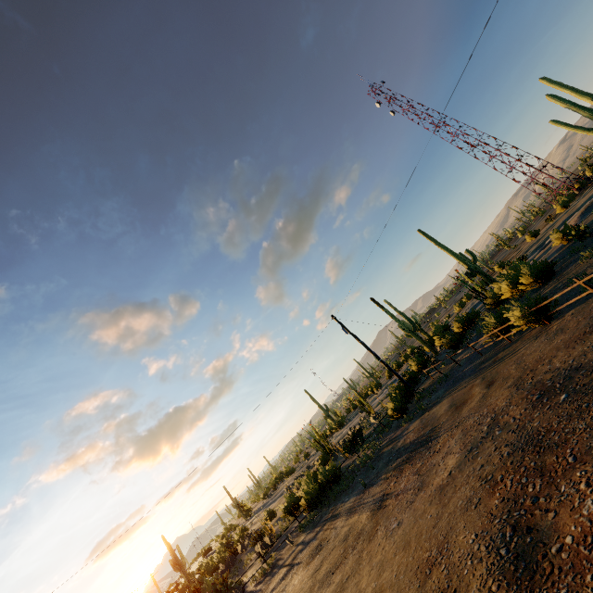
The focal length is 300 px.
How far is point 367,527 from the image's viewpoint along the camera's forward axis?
10297 mm

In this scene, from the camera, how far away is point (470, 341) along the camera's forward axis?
22.7 m

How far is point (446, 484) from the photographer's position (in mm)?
7930

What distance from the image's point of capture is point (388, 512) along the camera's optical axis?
9758 millimetres

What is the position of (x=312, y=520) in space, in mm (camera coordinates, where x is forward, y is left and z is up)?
(17359, -949, -13101)

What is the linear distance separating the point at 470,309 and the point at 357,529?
38560 mm

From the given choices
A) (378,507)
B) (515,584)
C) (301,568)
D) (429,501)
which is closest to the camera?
(515,584)

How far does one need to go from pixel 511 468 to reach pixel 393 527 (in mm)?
4223

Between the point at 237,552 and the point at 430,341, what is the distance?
3334cm

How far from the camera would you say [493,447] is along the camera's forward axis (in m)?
7.51

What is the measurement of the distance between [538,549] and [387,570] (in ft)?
13.9

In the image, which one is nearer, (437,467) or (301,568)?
(437,467)

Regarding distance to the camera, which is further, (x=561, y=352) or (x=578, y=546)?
(x=561, y=352)

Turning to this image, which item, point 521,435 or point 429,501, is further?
point 429,501

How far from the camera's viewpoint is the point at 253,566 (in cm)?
2116

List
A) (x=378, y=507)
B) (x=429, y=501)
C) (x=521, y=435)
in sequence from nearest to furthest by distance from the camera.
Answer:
1. (x=521, y=435)
2. (x=429, y=501)
3. (x=378, y=507)

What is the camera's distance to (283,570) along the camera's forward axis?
47.3ft

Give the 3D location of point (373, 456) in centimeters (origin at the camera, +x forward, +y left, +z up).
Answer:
(1786, -466, -963)

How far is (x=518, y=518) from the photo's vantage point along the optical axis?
16.4ft

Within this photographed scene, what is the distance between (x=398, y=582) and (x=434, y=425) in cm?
829

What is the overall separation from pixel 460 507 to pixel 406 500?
3364 millimetres

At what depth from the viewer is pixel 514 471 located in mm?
6051

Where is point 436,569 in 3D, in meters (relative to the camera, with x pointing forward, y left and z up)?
(5.67, -2.69, -5.22)
